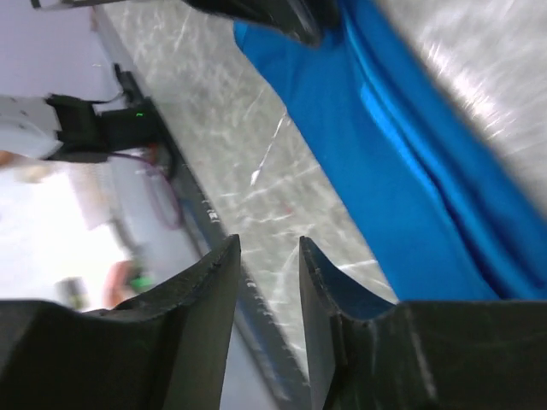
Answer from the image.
In this photo, of the spot at [85, 77] and the spot at [186, 361], the one closer to the camera is the spot at [186, 361].
Seen from the camera, the spot at [349, 250] lies at a depth of 10 in.
Measured from the camera, the closer of the spot at [103, 15] and the spot at [124, 283] is the spot at [103, 15].
The depth of the spot at [23, 40] is 24 in.
Between the spot at [124, 283] and the spot at [23, 40], the distance is 26 in.
The spot at [100, 258] sits 45 in from the camera.
